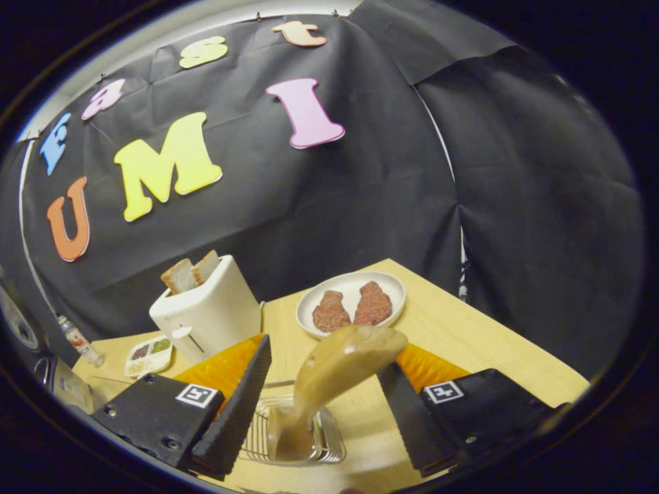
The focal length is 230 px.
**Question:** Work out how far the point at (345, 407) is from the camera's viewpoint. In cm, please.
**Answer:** 18.9 centimeters.

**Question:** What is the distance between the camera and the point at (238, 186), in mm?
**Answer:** 549 millimeters.

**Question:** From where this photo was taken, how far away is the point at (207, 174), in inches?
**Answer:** 20.7 inches.

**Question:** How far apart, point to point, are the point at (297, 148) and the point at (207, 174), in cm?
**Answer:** 26.9 centimeters.

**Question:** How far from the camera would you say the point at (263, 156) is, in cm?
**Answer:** 55.0 centimeters.

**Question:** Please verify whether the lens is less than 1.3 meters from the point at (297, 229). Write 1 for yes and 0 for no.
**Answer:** 1

